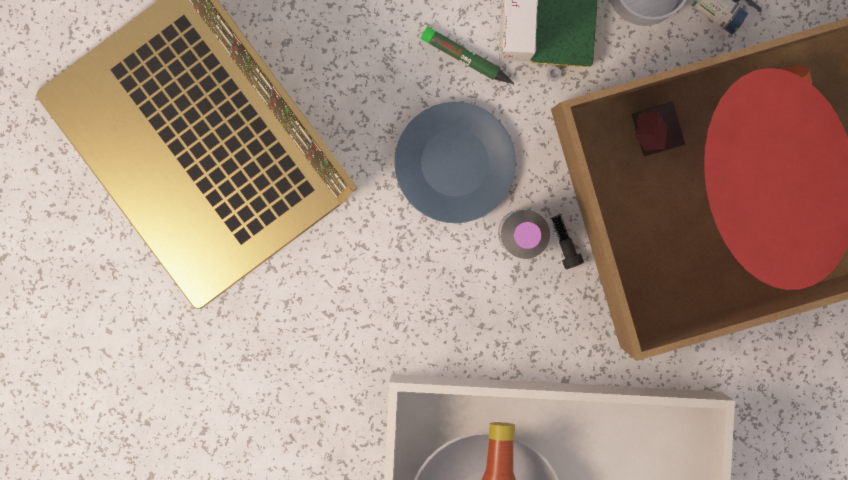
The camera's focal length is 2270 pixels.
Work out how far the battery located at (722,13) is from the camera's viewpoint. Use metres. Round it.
around 2.7 m
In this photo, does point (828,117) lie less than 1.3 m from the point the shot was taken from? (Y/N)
N
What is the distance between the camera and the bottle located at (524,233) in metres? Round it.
around 2.6 m
